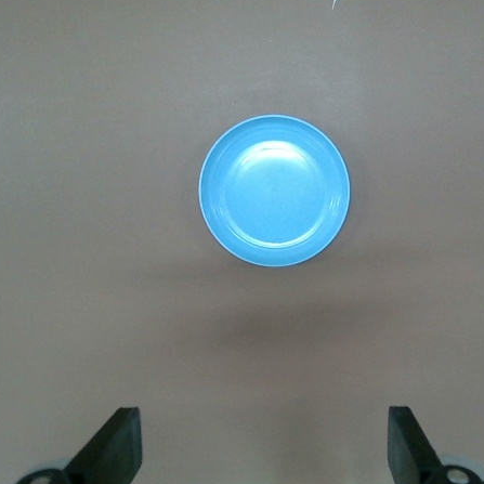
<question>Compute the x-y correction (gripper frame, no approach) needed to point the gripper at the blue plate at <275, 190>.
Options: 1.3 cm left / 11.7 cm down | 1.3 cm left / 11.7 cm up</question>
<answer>1.3 cm left / 11.7 cm up</answer>
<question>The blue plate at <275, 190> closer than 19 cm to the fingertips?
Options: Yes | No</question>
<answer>No</answer>
